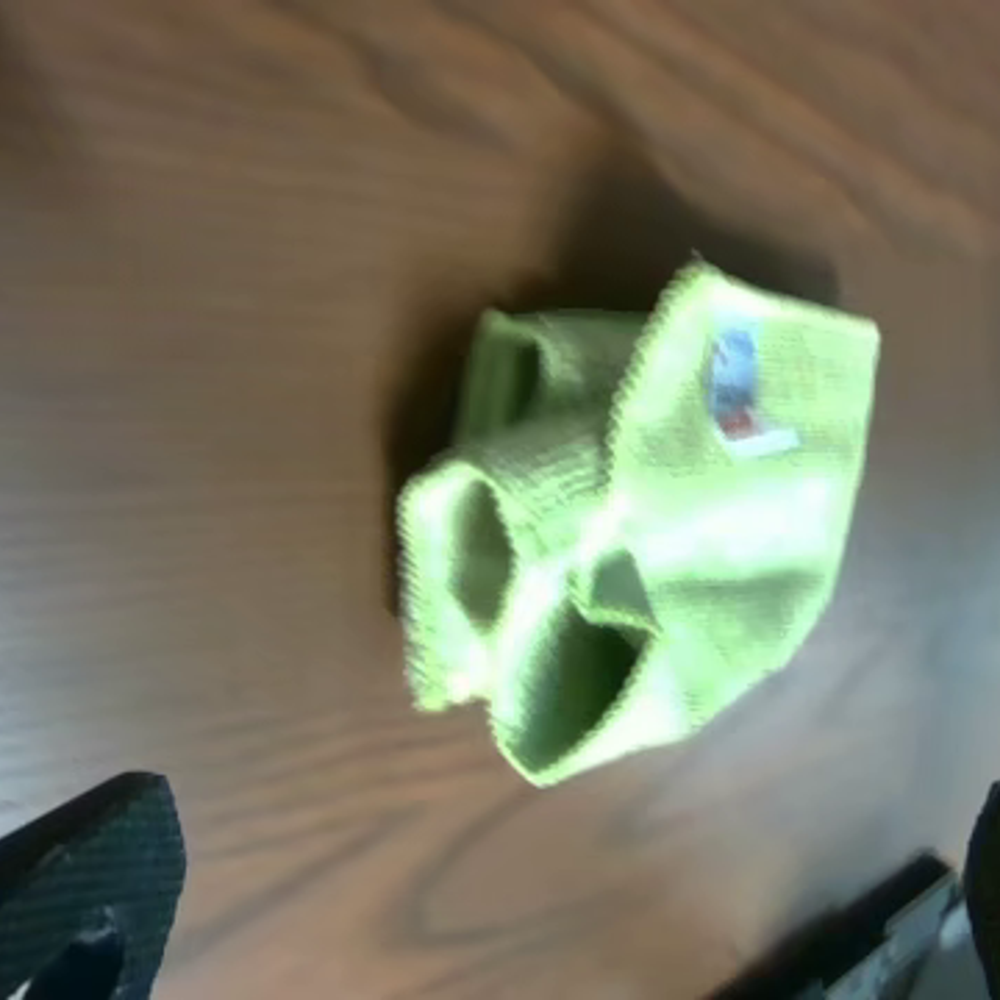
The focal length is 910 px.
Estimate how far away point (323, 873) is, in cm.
24.9
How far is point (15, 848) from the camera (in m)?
0.07
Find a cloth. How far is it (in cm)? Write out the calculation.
Location: (623, 518)
Endpoints: (534, 782), (710, 270)
Apparent span = √((710 - 534)² + (782 - 270)²) = 541 px
Real span ≈ 11.6 cm
Distance from the camera = focal length · real span / apparent span = 910 · 11.6 / 541 = 19.5 cm
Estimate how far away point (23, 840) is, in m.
0.07
